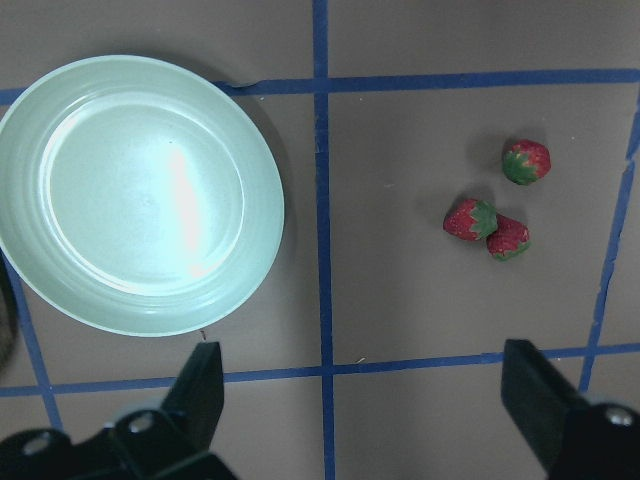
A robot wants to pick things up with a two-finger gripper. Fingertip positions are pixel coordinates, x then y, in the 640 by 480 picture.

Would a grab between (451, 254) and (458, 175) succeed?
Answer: Yes

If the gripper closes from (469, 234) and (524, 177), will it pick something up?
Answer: No

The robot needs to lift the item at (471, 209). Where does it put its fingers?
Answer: [[439, 243], [493, 187]]

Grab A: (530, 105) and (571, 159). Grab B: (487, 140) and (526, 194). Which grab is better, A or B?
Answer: B

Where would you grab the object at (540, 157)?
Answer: [[500, 192], [536, 125]]

